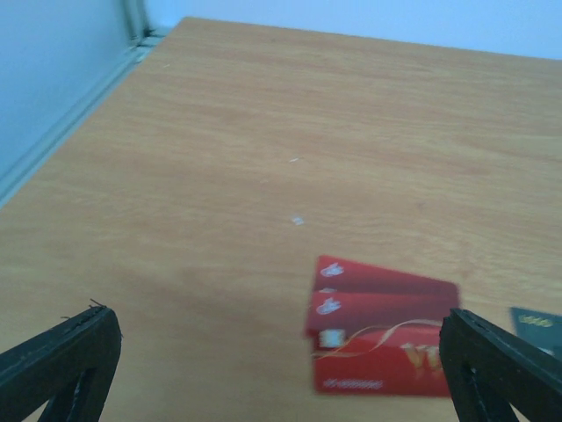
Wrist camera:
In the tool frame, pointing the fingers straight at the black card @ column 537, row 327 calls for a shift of 14.2 cm to the right and 6.9 cm down.
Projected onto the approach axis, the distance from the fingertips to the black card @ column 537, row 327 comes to 7.2 cm.
